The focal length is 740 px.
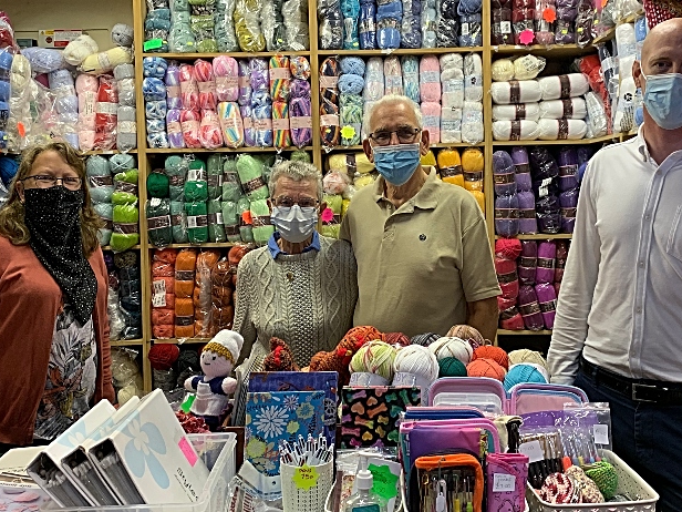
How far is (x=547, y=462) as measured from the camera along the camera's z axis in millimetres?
1364

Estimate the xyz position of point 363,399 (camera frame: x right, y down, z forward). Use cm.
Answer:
(5, 29, 153)

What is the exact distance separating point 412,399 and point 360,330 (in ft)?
1.27

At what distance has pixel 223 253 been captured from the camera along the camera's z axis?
404 cm

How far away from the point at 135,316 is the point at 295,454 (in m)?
2.82

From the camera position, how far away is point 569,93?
3.83 metres

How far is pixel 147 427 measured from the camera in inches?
47.5

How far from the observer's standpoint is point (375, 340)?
1.80 meters

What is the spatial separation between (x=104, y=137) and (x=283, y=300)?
6.62 ft

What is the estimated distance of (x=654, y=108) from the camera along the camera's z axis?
70.6 inches

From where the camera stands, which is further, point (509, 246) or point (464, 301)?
point (509, 246)

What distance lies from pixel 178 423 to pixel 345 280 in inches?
48.5

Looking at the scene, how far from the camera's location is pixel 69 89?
13.0 feet

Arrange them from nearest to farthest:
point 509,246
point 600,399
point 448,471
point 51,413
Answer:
point 448,471 → point 600,399 → point 51,413 → point 509,246

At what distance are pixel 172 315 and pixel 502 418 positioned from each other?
2.87 m

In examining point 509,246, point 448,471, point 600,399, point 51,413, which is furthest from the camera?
point 509,246

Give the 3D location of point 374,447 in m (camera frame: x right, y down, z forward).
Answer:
(0.07, 0.39, 1.51)

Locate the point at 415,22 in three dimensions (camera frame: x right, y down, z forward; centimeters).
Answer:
(39, -121, 385)

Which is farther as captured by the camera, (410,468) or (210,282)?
(210,282)

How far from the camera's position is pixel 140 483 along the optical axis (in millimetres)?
1111

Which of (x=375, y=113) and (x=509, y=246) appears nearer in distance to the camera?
(x=375, y=113)

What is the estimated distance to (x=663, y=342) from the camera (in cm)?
175

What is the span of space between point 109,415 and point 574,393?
95 centimetres
